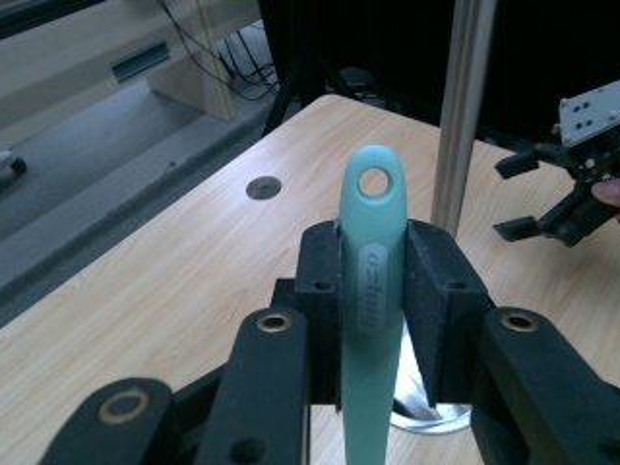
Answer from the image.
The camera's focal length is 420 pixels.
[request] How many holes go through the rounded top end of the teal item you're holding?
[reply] Just one
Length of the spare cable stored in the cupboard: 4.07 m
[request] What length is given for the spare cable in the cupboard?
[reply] 4.07 m
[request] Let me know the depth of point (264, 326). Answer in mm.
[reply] 71
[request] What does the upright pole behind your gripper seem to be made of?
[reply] It seems to be made of shiny metal.
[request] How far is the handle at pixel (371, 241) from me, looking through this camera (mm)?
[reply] 107
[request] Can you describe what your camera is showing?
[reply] My black gripper is holding a teal utensil by its handle above a light wood-grain table, with a metal pole behind it and another gripper at the right.
